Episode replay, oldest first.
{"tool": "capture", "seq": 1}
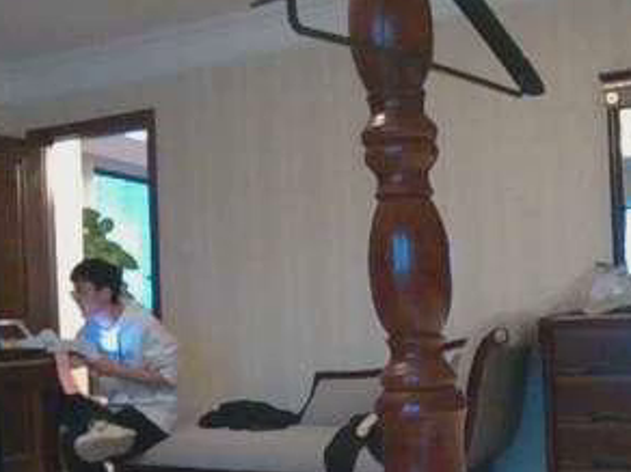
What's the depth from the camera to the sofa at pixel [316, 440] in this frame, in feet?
11.4 ft
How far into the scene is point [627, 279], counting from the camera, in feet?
10.6 ft
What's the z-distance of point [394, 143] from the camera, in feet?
2.7 ft
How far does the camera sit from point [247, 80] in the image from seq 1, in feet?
14.9 ft
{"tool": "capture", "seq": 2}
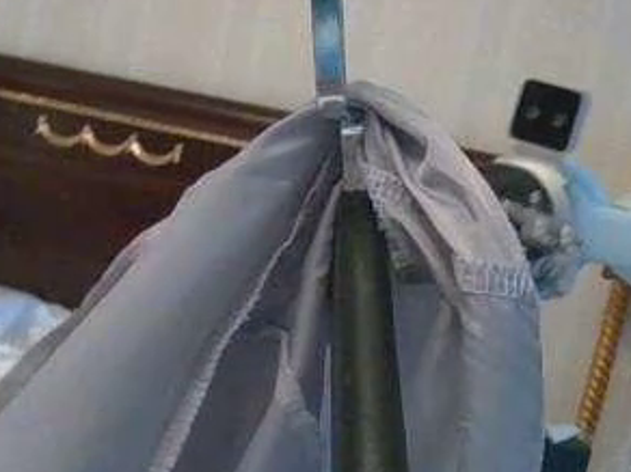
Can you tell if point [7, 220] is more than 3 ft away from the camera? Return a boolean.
true
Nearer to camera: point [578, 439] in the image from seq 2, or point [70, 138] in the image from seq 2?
point [578, 439] in the image from seq 2
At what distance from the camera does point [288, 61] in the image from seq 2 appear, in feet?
6.3 ft
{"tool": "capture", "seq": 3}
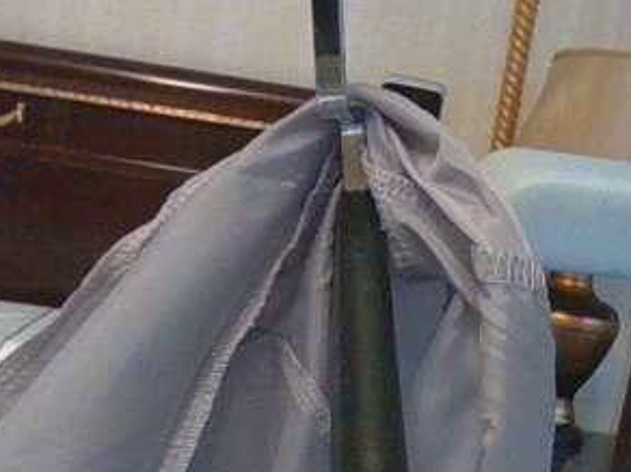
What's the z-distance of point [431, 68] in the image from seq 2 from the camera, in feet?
6.2 ft
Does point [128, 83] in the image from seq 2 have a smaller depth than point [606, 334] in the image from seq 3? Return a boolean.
false
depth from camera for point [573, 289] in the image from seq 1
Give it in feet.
11.0 ft
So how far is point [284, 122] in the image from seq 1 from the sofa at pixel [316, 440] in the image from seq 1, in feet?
5.6 ft
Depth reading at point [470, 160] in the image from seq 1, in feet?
13.0 ft
